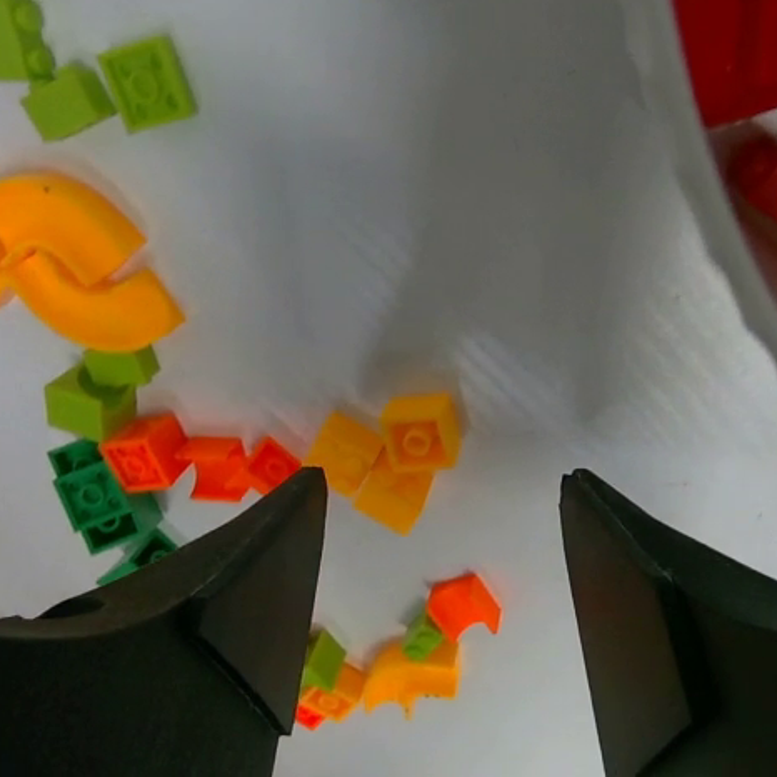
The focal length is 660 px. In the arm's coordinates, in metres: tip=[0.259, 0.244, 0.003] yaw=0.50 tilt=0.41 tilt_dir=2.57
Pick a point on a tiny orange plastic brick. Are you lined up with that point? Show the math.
Tiny orange plastic brick: at (399, 681)
Going straight down, the gripper lands at: (452, 449)
Offset right in the picture ≈ -0.018 m
Offset up in the picture ≈ -0.095 m
Picture right, in the arm's axes = (cos(yaw), sin(yaw)) = (cos(0.50), sin(0.50)) = (0.878, 0.479)
Picture up, in the arm's axes = (-sin(yaw), cos(yaw)) = (-0.479, 0.878)
Move = offset right × picture right + offset up × picture up = -0.018 × (0.878, 0.479) + (-0.095) × (-0.479, 0.878) = (0.030, -0.092) m
Goal = tip + move = (0.259, 0.244) + (0.030, -0.092) = (0.289, 0.152) m
Length of the move = √(0.030² + (-0.092)²) = 0.097 m
Lined up (within 0.02 m)? 0.097 ≥ 0.02, so no
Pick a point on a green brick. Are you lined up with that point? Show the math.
Green brick: at (144, 72)
Going straight down, the gripper lands at: (452, 449)
Offset right in the picture ≈ -0.065 m
Offset up in the picture ≈ 0.082 m
Picture right, in the arm's axes = (cos(yaw), sin(yaw)) = (cos(0.50), sin(0.50)) = (0.878, 0.479)
Picture up, in the arm's axes = (-sin(yaw), cos(yaw)) = (-0.479, 0.878)
Move = offset right × picture right + offset up × picture up = -0.065 × (0.878, 0.479) + 0.082 × (-0.479, 0.878) = (-0.096, 0.041) m
Goal = tip + move = (0.259, 0.244) + (-0.096, 0.041) = (0.163, 0.285) m
Length of the move = √((-0.096)² + 0.041²) = 0.104 m
Lined up (within 0.02 m)? 0.104 ≥ 0.02, so no
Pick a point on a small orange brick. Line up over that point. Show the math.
Small orange brick: at (347, 447)
Going straight down, the gripper lands at: (452, 449)
Offset right in the picture ≈ -0.027 m
Offset up in the picture ≈ -0.003 m
Picture right, in the arm's axes = (cos(yaw), sin(yaw)) = (cos(0.50), sin(0.50)) = (0.878, 0.479)
Picture up, in the arm's axes = (-sin(yaw), cos(yaw)) = (-0.479, 0.878)
Move = offset right × picture right + offset up × picture up = -0.027 × (0.878, 0.479) + (-0.003) × (-0.479, 0.878) = (-0.022, -0.016) m
Goal = tip + move = (0.259, 0.244) + (-0.022, -0.016) = (0.237, 0.228) m
Length of the move = √((-0.022)² + (-0.016)²) = 0.027 m
Lined up to begin with (within 0.02 m)? 0.027 ≥ 0.02, so no
